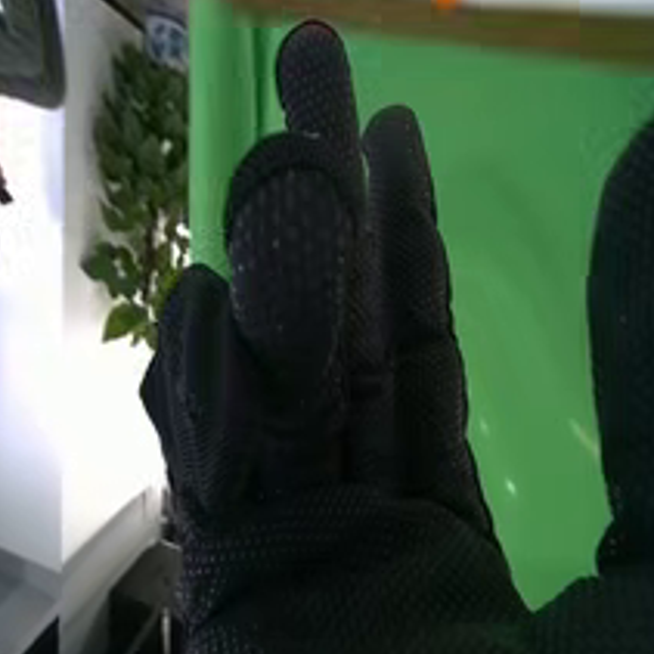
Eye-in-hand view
Report the depth value at the surface at x=144, y=522. Give it in m. Tell me briefly. -> Around 3.07 m.
Where along the depth axis is the surface at x=1, y=336, counting from the camera? Give it in m. Answer in a sentence. -> The surface at x=1, y=336 sits about 2.37 m away.
depth of the surface at x=48, y=234
Give it in m. Tell me briefly. -> Maybe 2.30 m.
Is the surface at x=122, y=522 at less than 5.2 m from the camera? Yes or no? -> Yes.
I'm trying to tell which is farther from the camera, the surface at x=571, y=447 or the surface at x=1, y=444. Answer in a sentence. -> It's the surface at x=1, y=444.
Find the real distance, not the image one, between the surface at x=48, y=234 and the surface at x=122, y=522. Give it in m. Tell me briefly. -> 1.36 m or so.
is the surface at x=503, y=131 closer than 0.4 m to the camera
Yes or no? -> No.
Tell me how far it is between the surface at x=571, y=447 and the surface at x=1, y=336. Give it in m. Tell me briefly. -> Looks like 3.19 m.
